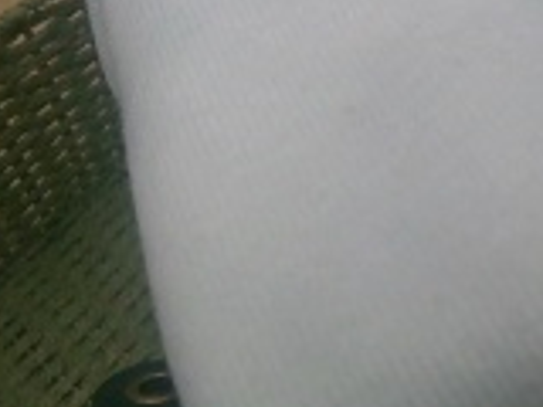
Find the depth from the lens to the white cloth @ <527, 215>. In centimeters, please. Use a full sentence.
In camera coordinates, the white cloth @ <527, 215> has a depth of 5.2 centimeters.
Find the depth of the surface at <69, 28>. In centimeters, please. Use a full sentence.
In camera coordinates, the surface at <69, 28> has a depth of 32.4 centimeters.
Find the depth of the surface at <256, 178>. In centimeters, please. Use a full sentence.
In camera coordinates, the surface at <256, 178> has a depth of 6.1 centimeters.
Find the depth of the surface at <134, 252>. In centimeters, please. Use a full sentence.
In camera coordinates, the surface at <134, 252> has a depth of 37.2 centimeters.
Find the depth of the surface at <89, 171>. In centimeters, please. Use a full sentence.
In camera coordinates, the surface at <89, 171> has a depth of 38.0 centimeters.
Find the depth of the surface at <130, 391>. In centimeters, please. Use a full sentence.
In camera coordinates, the surface at <130, 391> has a depth of 8.6 centimeters.
